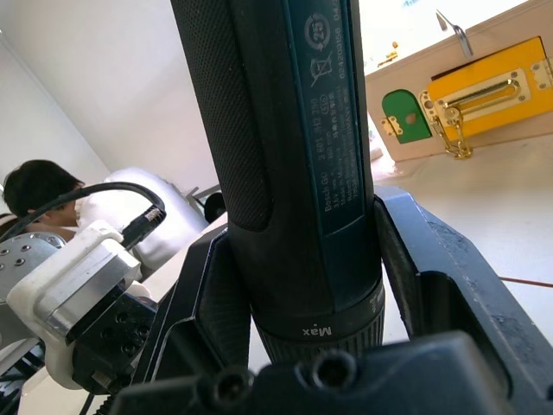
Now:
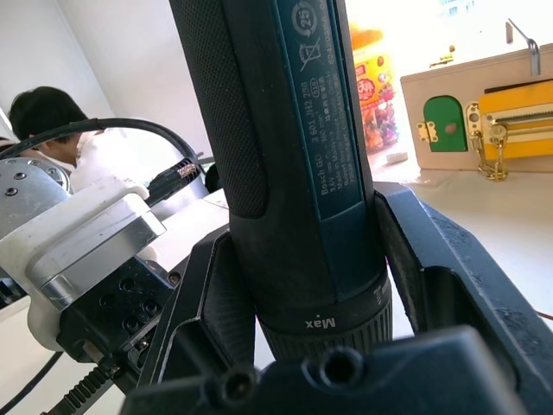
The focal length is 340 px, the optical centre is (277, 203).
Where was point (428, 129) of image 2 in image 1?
[391, 123]
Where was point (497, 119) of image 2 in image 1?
[448, 102]
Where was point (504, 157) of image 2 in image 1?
[464, 136]
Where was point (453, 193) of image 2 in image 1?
[426, 179]
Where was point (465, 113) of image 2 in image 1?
[420, 102]
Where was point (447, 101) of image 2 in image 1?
[401, 94]
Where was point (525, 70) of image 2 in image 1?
[460, 53]
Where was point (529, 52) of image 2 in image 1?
[457, 37]
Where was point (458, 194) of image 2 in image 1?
[430, 179]
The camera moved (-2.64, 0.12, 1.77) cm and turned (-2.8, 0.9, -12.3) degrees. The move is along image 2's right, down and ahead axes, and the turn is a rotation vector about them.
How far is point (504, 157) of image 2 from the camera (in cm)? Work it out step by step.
Match in image 1: (464, 136)
Lens distortion: small
With the camera's turn undone = (464, 136) rotated by (2.8, -0.9, 12.3) degrees = (470, 160)
Shift in x = 470 − 504 = -34 px
Pixels from centre = 470 − 277 = 193 px
Depth = (focal length × move right − pixels from centre × move ahead) ÷ shift = (340 × (-2.64) − 193 × 1.77) ÷ (-34) = (-897.6 − 341.61) ÷ (-34) = -1239.21 ÷ (-34) = 36.4 cm
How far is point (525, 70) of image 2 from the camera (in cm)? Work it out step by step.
Match in image 1: (460, 53)
Lens distortion: small
With the camera's turn undone = (460, 53) rotated by (2.8, -0.9, 12.3) degrees = (487, 77)
Shift in x = 487 − 525 = -38 px
Pixels from centre = 487 − 277 = 210 px
Depth = (focal length × move right − pixels from centre × move ahead) ÷ shift = (340 × (-2.64) − 210 × 1.77) ÷ (-38) = (-897.6 − 371.7) ÷ (-38) = -1269.3 ÷ (-38) = 33.4 cm
